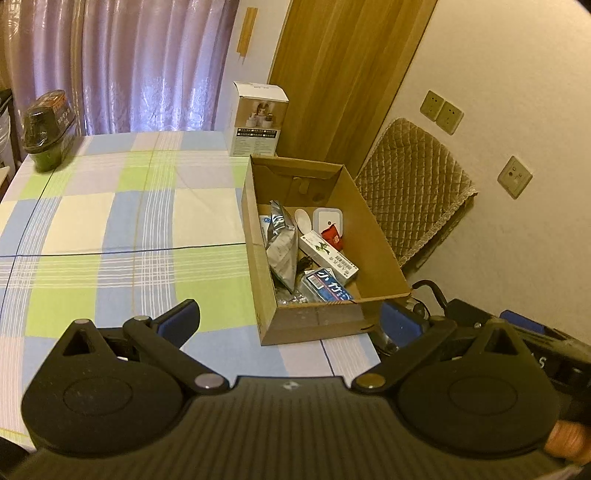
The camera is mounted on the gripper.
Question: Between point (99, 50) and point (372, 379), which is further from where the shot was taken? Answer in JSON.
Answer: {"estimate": "point (99, 50)"}

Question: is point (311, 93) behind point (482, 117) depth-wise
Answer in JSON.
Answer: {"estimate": true}

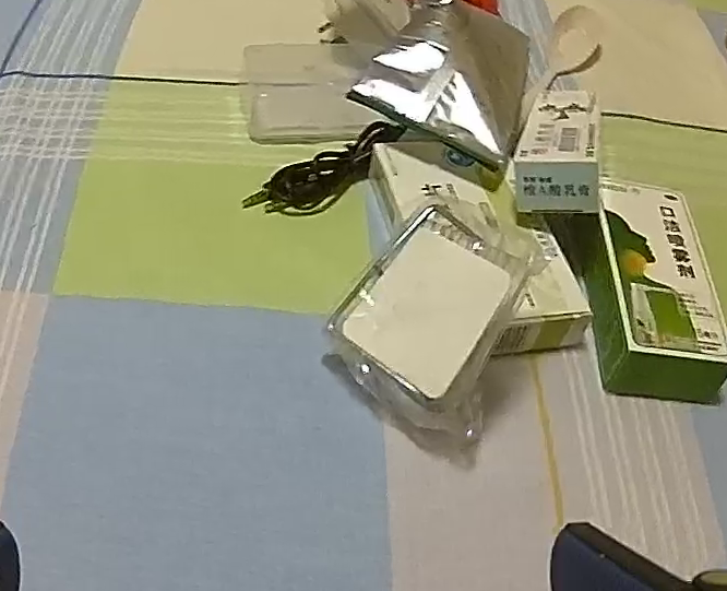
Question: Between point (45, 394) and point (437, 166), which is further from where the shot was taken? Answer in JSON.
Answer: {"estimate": "point (437, 166)"}

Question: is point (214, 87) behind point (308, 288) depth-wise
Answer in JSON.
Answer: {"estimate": true}

